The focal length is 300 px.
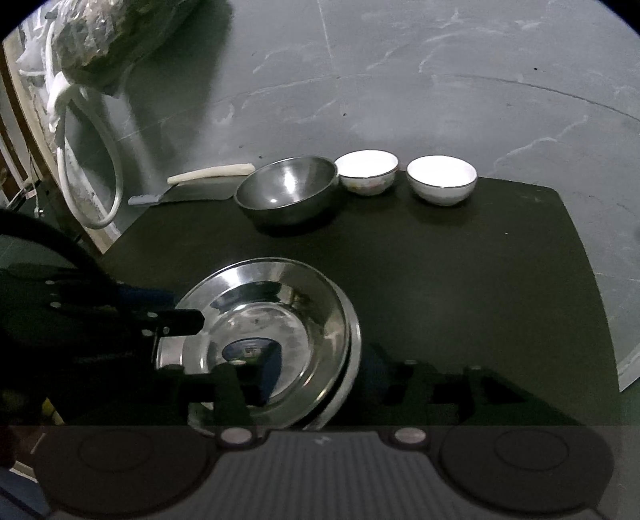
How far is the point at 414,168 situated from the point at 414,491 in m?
0.361

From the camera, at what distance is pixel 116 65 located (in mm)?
263

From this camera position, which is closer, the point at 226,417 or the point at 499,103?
the point at 226,417

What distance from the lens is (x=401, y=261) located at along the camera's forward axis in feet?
0.916

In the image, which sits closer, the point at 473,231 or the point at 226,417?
the point at 226,417

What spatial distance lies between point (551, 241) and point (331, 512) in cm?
33.8

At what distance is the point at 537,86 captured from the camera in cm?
24.1

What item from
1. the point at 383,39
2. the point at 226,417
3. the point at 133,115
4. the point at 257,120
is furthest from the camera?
the point at 133,115

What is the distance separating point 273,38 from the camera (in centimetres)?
30.8

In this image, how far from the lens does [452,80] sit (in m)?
0.288

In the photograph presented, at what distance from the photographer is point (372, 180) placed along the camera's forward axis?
33.2 cm

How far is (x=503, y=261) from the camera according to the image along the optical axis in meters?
0.251

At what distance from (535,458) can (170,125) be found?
2.116 feet

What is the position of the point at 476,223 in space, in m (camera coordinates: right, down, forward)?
(0.167, -0.062, 0.296)

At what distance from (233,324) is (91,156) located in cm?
66.7

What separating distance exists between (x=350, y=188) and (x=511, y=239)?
7.87 inches

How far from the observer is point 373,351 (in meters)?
0.219

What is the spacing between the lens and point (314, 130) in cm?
41.0

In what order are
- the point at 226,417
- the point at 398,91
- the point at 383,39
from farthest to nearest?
the point at 398,91, the point at 383,39, the point at 226,417

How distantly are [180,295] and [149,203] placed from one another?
31.0 cm

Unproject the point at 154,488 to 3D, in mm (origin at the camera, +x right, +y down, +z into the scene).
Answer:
(-29, 36, 35)

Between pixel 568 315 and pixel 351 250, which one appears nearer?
pixel 568 315

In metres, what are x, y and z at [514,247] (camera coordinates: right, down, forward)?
(0.194, -0.034, 0.261)
